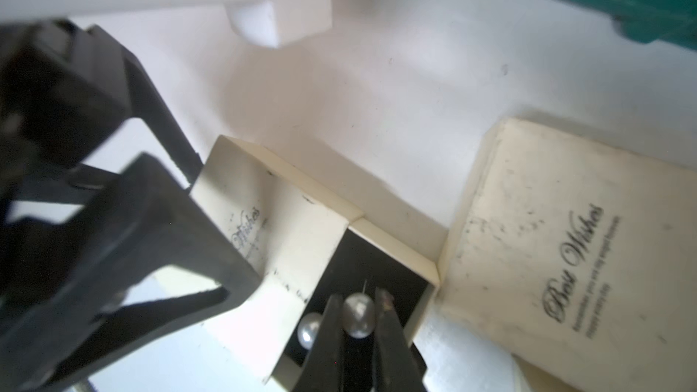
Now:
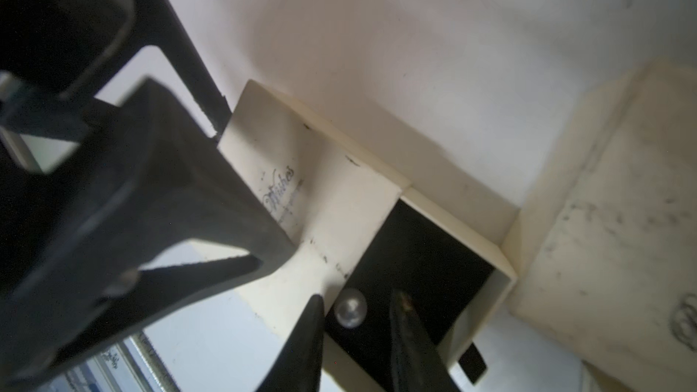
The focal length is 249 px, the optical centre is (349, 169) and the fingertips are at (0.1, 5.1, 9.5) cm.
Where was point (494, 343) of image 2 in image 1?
[429, 340]
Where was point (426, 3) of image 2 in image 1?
[365, 70]
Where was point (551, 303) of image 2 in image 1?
[464, 299]
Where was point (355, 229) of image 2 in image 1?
[311, 258]
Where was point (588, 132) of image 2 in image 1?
[479, 166]
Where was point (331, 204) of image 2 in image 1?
[290, 238]
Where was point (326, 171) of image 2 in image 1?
[286, 210]
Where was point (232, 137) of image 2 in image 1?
[203, 186]
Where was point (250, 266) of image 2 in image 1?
[219, 297]
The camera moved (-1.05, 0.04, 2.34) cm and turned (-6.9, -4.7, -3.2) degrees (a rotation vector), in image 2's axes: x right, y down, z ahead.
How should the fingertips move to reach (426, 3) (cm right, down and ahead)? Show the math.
Match in image 1: (365, 70)
Lens distortion: small
With the camera's turn undone = (365, 70) rotated by (6.9, 4.7, 3.2) degrees = (394, 34)
Disparity in x = 394 − 426 = -32 px
Pixels from centre = 394 − 349 = 45 px
Depth = (focal length × move right − pixels from centre × move ahead) / disparity = (249 × (-1.05) − 45 × 2.34) / (-32) = (-261.45 − 105.3) / (-32) = -366.75 / (-32) = 11.5 cm
Right of the camera ≈ 3.5 cm
Down from the camera ≈ -7.2 cm
From the fingertips = (right, down, depth) − fingertips = (3.5, -7.2, 11.5) − (0.1, 5.1, 9.5) = (3.4, -12.3, 2.0) cm
If I closed now, would that point be between the fingertips? no
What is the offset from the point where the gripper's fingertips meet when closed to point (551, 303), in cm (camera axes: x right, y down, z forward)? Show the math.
Match in image 1: (464, 299)
Lens distortion: small
With the camera's turn undone = (464, 299) rotated by (6.9, 4.7, 3.2) degrees = (476, 274)
Disparity in x = 476 − 551 = -75 px
Pixels from centre = 476 − 349 = 127 px
Depth = (focal length × move right − pixels from centre × move ahead) / disparity = (249 × (-1.05) − 127 × 2.34) / (-75) = (-261.45 − 297.18) / (-75) = -558.63 / (-75) = 7.4 cm
Right of the camera ≈ 6.1 cm
Down from the camera ≈ 3.7 cm
From the fingertips = (right, down, depth) − fingertips = (6.1, 3.7, 7.4) − (0.1, 5.1, 9.5) = (6.0, -1.4, -2.1) cm
If I closed now, would that point be between the fingertips? no
